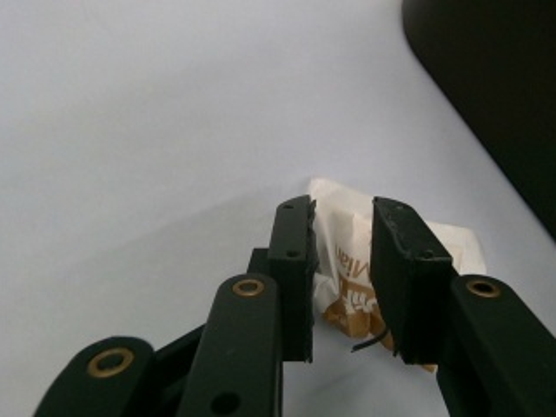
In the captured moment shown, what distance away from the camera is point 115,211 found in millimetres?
124

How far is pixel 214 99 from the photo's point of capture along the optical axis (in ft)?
0.45

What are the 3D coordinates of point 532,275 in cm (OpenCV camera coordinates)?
(8.6, 2.3, 12.0)

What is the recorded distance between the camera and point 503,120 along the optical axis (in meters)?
0.12

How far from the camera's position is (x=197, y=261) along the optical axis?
0.12 meters

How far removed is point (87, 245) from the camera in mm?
121

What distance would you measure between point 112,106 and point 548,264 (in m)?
0.16

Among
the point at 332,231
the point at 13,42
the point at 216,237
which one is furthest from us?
the point at 13,42

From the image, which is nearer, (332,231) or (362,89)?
(332,231)

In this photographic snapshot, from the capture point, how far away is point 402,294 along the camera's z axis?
0.07 meters

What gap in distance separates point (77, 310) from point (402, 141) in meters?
0.12

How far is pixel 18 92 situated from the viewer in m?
0.14

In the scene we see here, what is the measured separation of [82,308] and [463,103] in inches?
5.67

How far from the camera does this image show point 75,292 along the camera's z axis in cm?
11.6

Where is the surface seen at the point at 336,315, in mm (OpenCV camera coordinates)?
(15, 28, 98)

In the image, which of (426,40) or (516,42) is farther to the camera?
(426,40)

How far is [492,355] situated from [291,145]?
0.10 meters

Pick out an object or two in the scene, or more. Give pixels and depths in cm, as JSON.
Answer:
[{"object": "sachet", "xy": [357, 268], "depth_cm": 9.6}]
